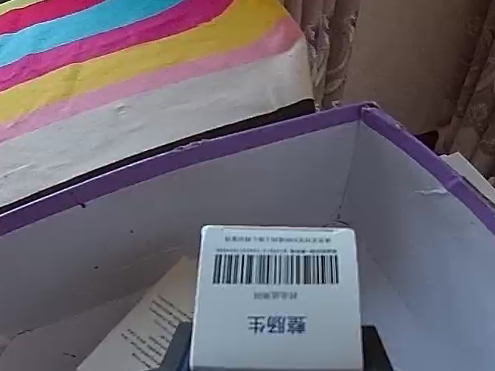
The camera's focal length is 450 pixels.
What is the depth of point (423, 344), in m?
0.291
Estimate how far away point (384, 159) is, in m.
0.277
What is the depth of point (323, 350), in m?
0.099
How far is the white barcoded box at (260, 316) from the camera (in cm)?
10.5
